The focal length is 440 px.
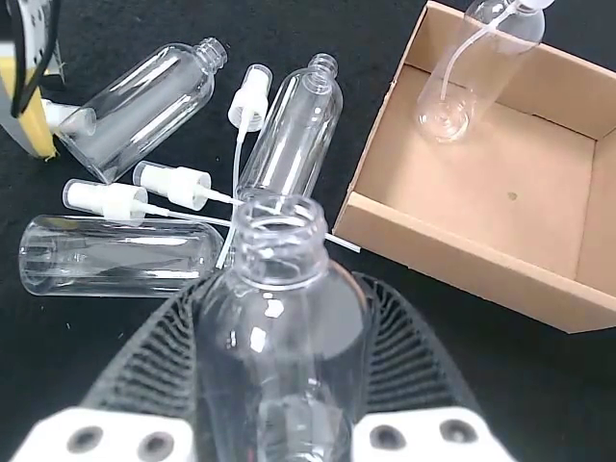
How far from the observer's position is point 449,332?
0.817 ft

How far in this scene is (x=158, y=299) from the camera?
24.1 cm

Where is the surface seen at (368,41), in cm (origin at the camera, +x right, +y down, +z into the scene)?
(4.7, -13.1, 31.3)

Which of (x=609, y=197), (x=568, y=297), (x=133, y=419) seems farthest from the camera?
(x=609, y=197)

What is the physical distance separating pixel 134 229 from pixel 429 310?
174mm

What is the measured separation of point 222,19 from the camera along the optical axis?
0.31 m

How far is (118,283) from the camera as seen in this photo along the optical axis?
0.24 m

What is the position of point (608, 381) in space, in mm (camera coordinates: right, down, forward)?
(173, 88, 246)

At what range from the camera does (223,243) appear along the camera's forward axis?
0.835ft

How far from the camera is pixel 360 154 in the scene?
0.28m

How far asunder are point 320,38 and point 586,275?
0.761 ft

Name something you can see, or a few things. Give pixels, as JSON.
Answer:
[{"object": "upright bottle", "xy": [280, 242]}, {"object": "box", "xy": [462, 254]}]

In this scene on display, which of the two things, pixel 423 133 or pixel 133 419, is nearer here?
pixel 133 419

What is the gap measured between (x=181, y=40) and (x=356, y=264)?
0.19m

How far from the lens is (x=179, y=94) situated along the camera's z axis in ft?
0.87

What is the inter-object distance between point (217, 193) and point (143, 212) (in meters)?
0.04

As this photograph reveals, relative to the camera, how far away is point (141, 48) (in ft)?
0.96

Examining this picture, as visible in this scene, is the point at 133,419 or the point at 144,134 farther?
the point at 144,134
